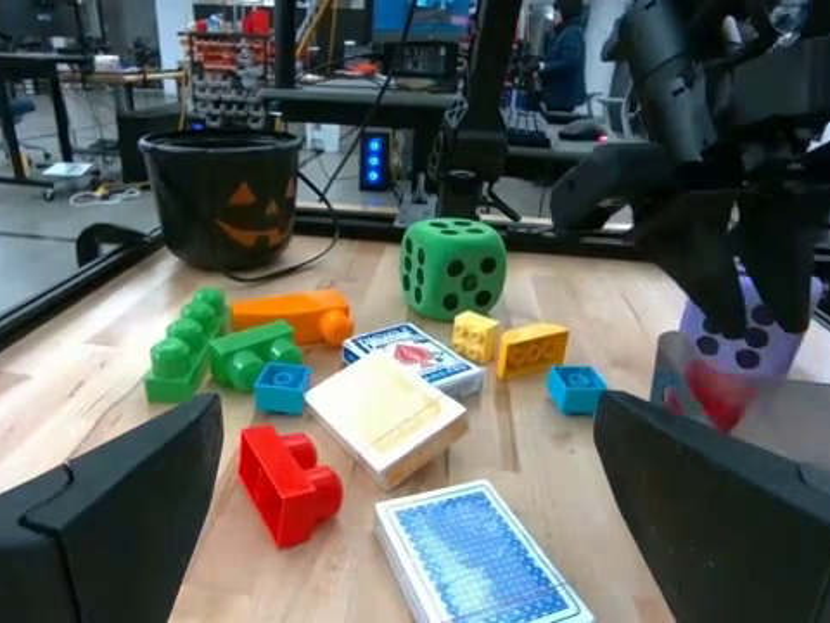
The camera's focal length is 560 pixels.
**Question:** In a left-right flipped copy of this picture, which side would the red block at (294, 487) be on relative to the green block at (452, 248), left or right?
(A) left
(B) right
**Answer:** (B)

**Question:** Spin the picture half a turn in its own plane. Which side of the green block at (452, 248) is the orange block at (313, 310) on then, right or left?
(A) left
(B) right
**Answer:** (B)

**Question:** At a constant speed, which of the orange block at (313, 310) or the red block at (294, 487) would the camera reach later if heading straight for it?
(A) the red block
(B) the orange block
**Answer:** (B)

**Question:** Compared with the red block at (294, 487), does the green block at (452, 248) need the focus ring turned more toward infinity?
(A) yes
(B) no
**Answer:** (A)

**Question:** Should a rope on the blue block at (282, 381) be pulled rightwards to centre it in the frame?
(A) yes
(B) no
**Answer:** (A)

